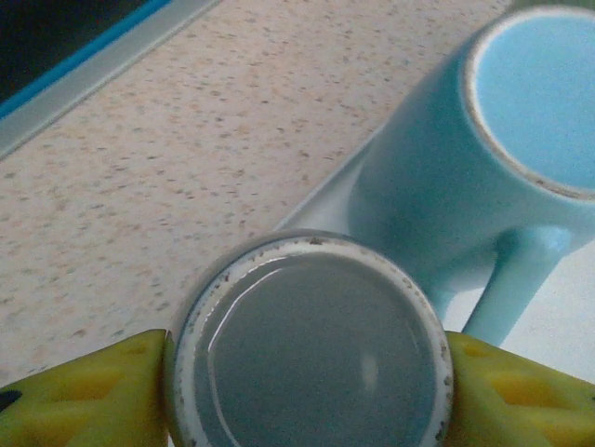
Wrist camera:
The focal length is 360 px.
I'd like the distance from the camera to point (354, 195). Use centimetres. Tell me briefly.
In camera coordinates, point (354, 195) has a depth of 17.6 centimetres.
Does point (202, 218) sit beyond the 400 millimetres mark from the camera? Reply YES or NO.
NO.
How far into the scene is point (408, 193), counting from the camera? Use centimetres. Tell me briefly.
The camera sees point (408, 193) at a depth of 11.6 centimetres.
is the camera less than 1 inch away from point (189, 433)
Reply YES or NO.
NO.
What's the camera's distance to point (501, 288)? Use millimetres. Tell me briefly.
From where the picture was taken, point (501, 288) is about 99 millimetres away.
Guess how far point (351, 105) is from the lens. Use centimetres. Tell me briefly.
Point (351, 105) lies at roughly 20.9 centimetres from the camera.
